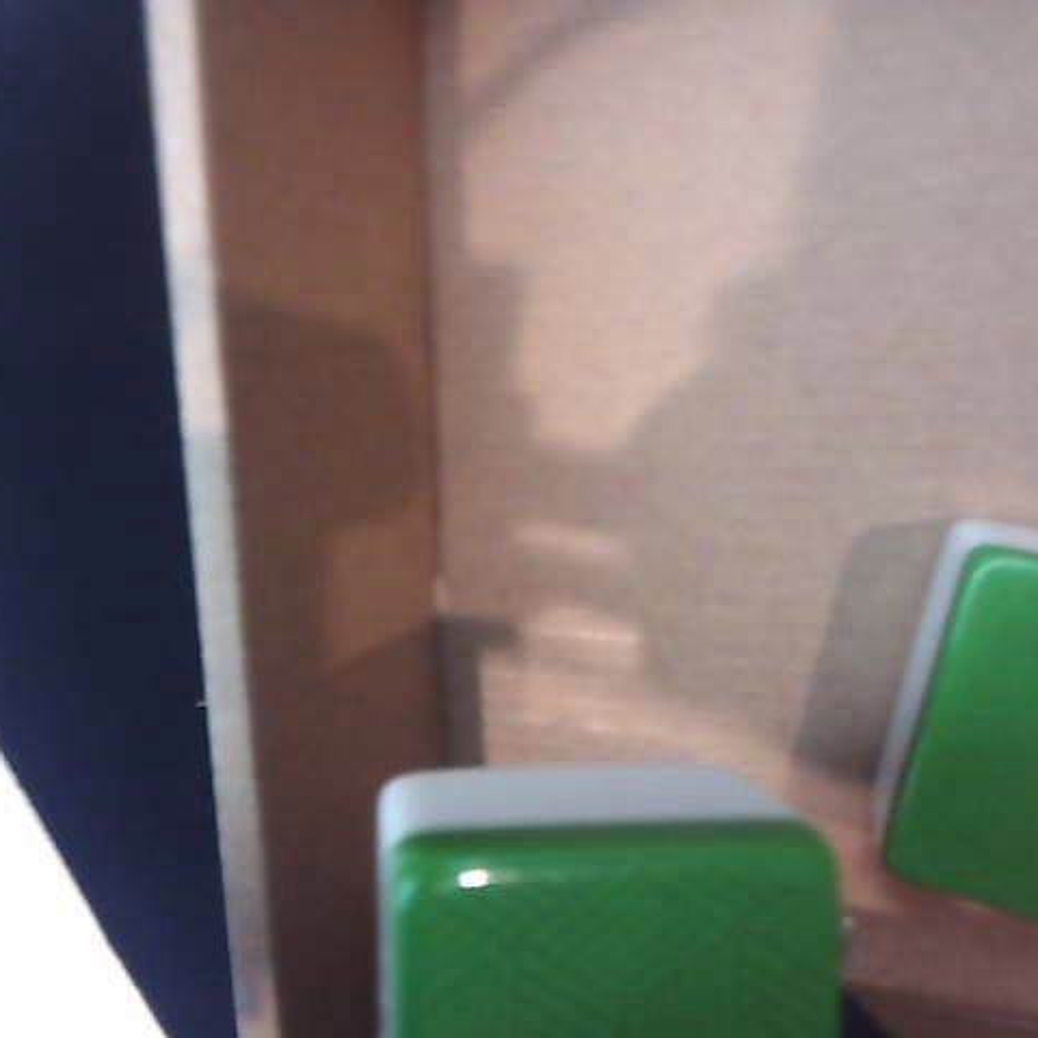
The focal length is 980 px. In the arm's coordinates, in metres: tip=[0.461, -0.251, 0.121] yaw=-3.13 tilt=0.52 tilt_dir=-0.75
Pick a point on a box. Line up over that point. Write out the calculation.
Box: at (615, 334)
Spot straight below the gripper: (531, 696)
Offset right in the picture ~ 0.011 m
Offset up in the picture ~ 0.058 m
Picture right, in the arm's axes = (cos(yaw), sin(yaw)) = (cos(-3.13), sin(-3.13)) = (-1.000, -0.012)
Picture up, in the arm's axes = (-sin(yaw), cos(yaw)) = (0.012, -1.000)
Move = offset right * picture right + offset up * picture up = 0.011 * (-1.000, -0.012) + 0.058 * (0.012, -1.000) = (-0.010, -0.058) m
New position = tip + move = (0.461, -0.251) + (-0.010, -0.058) = (0.451, -0.309) m
Distance to move = sqrt((-0.010)**2 + (-0.058)**2) = 0.059 m
Lined up before moving (within 0.02 m)? 0.059 >= 0.02, so no
